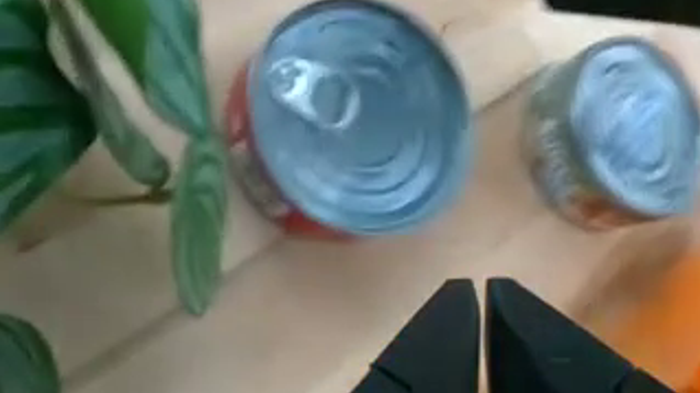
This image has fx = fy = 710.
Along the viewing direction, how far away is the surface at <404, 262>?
Estimated at 271 mm.
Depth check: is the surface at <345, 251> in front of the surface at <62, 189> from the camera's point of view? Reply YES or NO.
NO
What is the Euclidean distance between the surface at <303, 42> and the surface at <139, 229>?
Roughly 79 mm in a straight line.
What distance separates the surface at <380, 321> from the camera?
Somewhere near 263 mm.
